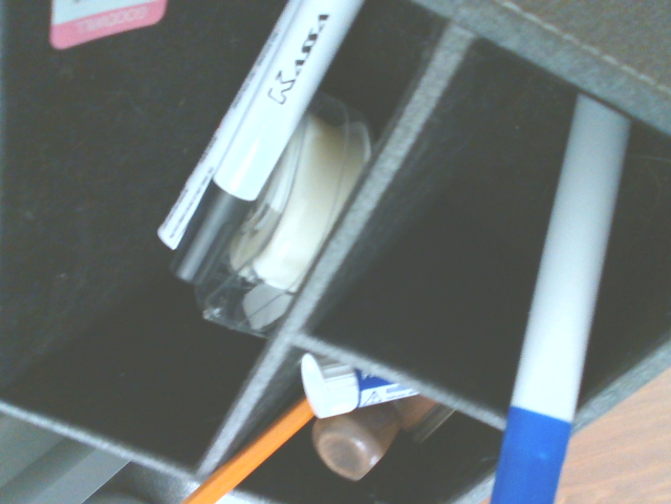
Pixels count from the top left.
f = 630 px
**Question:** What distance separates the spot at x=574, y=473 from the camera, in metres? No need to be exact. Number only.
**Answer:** 0.28

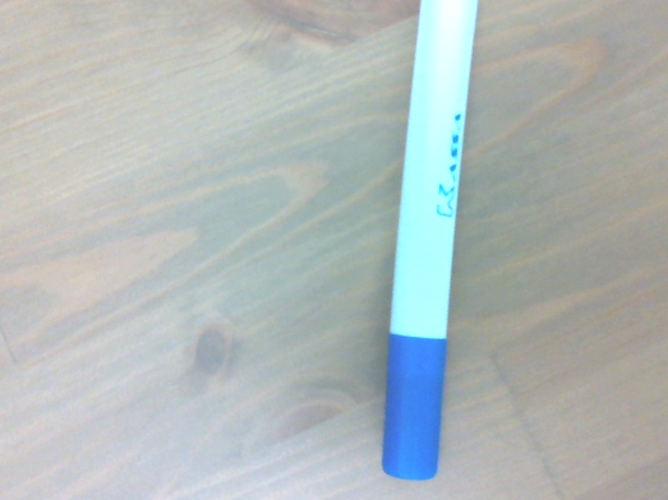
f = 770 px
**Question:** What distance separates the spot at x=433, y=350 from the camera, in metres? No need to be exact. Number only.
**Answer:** 0.21

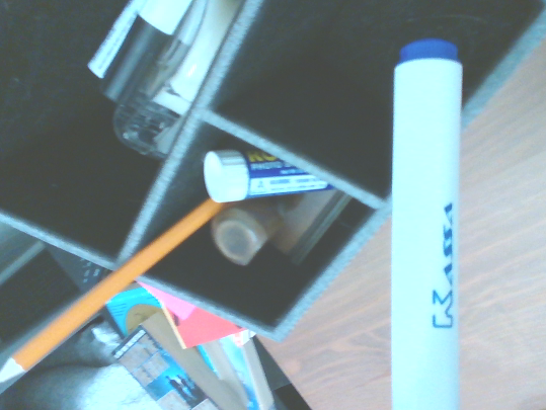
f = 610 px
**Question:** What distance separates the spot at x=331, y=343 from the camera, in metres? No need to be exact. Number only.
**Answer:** 0.40

